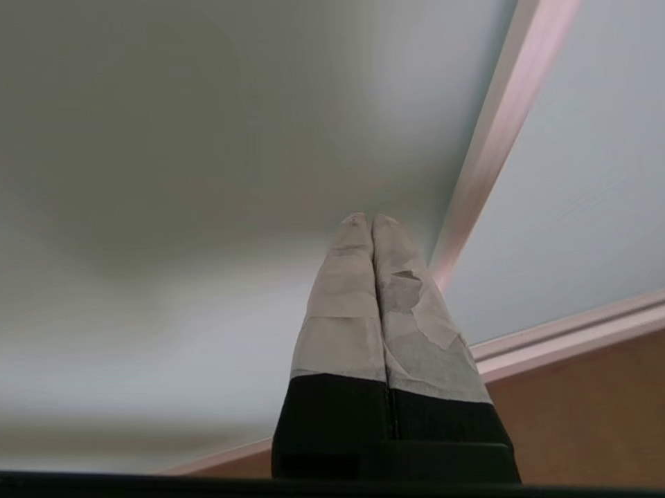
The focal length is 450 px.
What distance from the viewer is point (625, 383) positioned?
72.0 centimetres

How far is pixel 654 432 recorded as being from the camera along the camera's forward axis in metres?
0.69

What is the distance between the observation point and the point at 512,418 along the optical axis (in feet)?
2.30

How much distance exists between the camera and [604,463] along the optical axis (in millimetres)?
672

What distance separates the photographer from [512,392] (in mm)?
717

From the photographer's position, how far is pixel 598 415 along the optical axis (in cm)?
70.0

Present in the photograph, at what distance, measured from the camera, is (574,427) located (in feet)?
2.28

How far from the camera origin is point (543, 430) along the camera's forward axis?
2.275 feet

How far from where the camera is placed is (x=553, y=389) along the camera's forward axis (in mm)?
717
